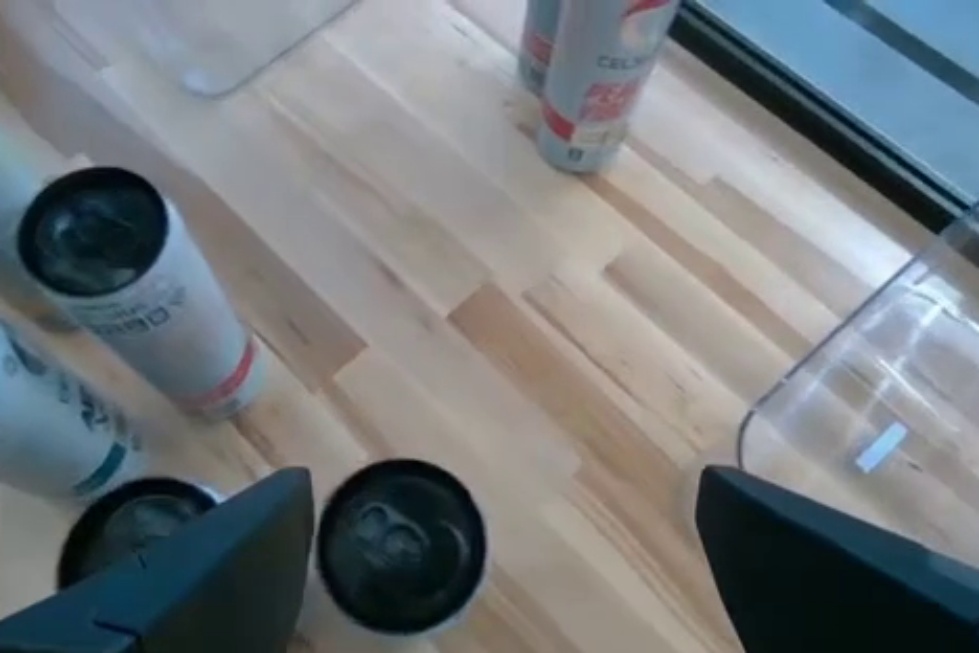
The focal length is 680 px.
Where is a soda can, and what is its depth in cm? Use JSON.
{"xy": [607, 51], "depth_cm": 34.6}
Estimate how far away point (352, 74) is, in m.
0.469
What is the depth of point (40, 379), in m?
0.266
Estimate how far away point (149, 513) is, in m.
0.215
